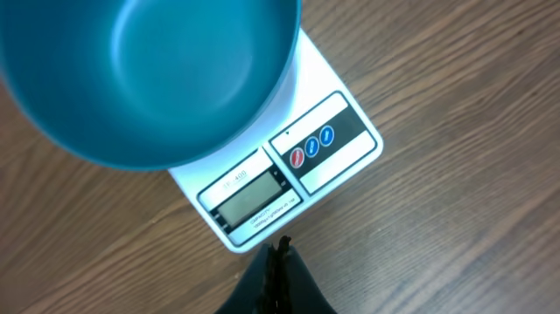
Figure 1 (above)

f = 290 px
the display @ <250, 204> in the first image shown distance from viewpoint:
9.0 inches
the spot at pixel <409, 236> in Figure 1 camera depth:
9.3 inches
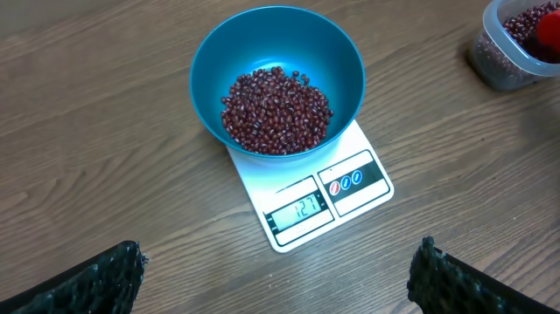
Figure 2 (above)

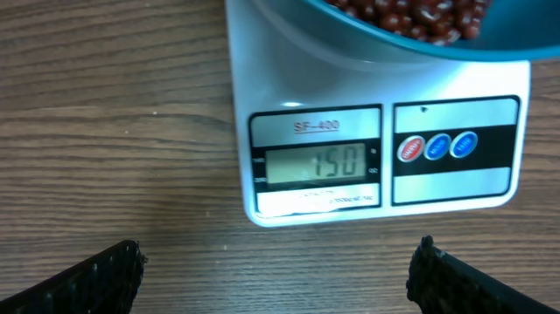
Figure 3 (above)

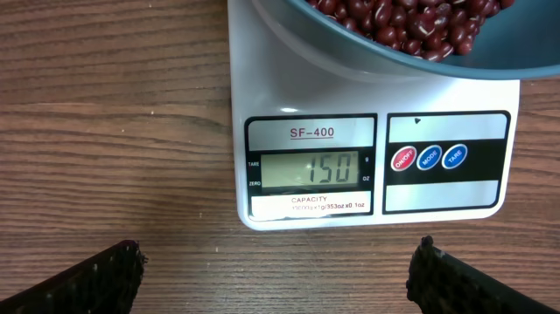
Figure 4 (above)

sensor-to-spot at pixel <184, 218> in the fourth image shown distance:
6.5 inches
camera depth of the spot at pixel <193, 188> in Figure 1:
9.0 inches
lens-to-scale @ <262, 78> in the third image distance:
5.6 inches
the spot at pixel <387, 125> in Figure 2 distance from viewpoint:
14.4 inches
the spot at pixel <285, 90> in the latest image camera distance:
5.7 inches
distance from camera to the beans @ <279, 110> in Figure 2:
12.2 inches
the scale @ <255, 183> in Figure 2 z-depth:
12.6 inches
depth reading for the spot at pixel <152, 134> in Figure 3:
6.3 inches
